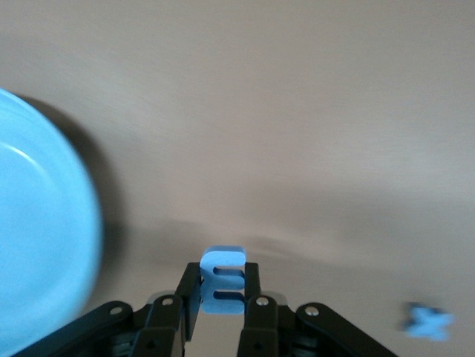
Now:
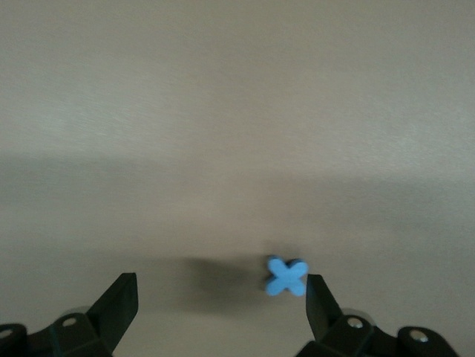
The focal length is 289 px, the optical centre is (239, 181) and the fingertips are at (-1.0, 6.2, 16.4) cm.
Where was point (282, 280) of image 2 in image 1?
[427, 326]
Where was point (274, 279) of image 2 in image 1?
[420, 324]
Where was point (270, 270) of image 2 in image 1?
[415, 314]
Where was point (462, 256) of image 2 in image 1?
out of view
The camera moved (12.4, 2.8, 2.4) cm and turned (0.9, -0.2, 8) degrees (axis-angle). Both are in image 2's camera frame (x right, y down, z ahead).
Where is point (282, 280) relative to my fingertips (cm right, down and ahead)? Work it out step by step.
Match in image 1: (427, 326)
Lens distortion: small
Without the rotation = (427, 326) rotated by (-0.9, 0.2, -8) degrees = (449, 304)
Disparity in x = 449 - 282 = 167 px
Pixels from centre = 449 - 239 = 210 px
Depth = (focal length * move right - pixels from centre * move ahead) / disparity = (289 * 12.4 - 210 * 2.4) / 167 = (3583.6 - 504) / 167 = 3079.6 / 167 = 18.4 cm
Right of the camera = (x - centre x) * depth / focal length = (282 - 239) * 18.4 / 289 = 2.7 cm
Down from the camera = (y - centre y) * depth / focal length = (280 - 181) * 18.4 / 289 = 6.3 cm
Offset = (right, down, depth) - fingertips = (2.7, 6.3, 18.4) - (-1.0, 6.2, 16.4) = (3.7, 0.1, 2.0) cm
Between the fingers? no
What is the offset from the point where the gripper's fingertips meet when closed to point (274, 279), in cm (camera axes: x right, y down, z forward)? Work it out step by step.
Match in image 1: (420, 324)
Lens distortion: small
Without the rotation = (420, 324) rotated by (-0.9, 0.2, -8) degrees = (441, 303)
Disparity in x = 441 - 274 = 167 px
Pixels from centre = 441 - 239 = 202 px
Depth = (focal length * move right - pixels from centre * move ahead) / disparity = (289 * 12.4 - 202 * 2.4) / 167 = (3583.6 - 484.8) / 167 = 3098.8 / 167 = 18.6 cm
Right of the camera = (x - centre x) * depth / focal length = (274 - 239) * 18.6 / 289 = 2.3 cm
Down from the camera = (y - centre y) * depth / focal length = (279 - 181) * 18.6 / 289 = 6.3 cm
Offset = (right, down, depth) - fingertips = (2.3, 6.3, 18.6) - (-1.0, 6.2, 16.4) = (3.3, 0.1, 2.2) cm
Between the fingers? no
